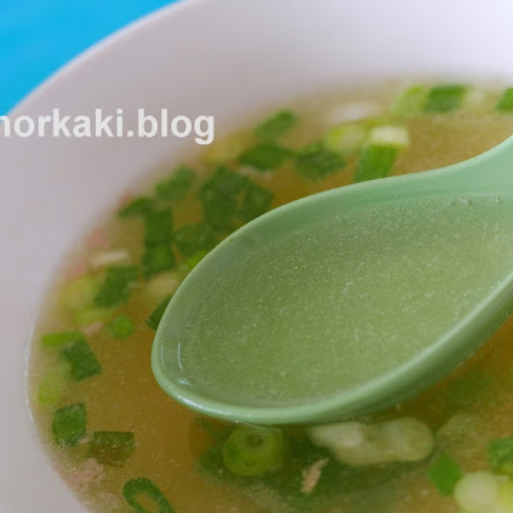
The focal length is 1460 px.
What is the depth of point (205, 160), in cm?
28.6
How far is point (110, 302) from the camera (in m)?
0.263
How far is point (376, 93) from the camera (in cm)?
28.6
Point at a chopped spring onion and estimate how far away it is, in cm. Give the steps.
Position in the image: (375, 440)
Edges: (310, 439), (433, 442)
Size in pixels = sqrt((433 - 310)^2 + (442 - 439)^2) = 123 px
Physical size: about 1.9 cm
Depth = focal length * physical size / size in pixels = 1460 * 1.9 / 123 = 22.6 cm
